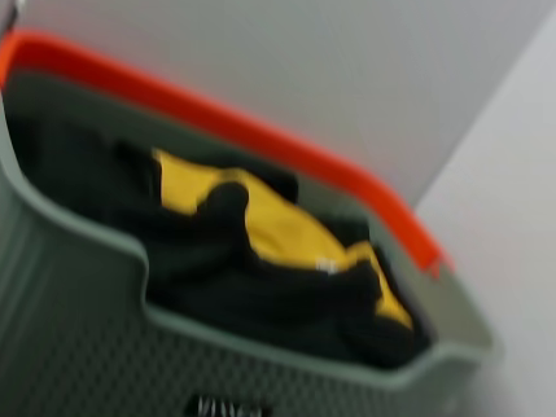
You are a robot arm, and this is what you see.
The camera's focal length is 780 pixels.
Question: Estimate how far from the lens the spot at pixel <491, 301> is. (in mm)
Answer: 646 mm

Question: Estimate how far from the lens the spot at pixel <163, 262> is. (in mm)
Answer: 433 mm

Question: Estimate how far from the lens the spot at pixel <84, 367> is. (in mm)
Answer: 440 mm

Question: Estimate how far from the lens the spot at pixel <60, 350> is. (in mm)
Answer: 431 mm

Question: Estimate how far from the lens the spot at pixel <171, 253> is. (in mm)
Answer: 449 mm

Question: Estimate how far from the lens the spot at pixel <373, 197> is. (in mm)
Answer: 710 mm

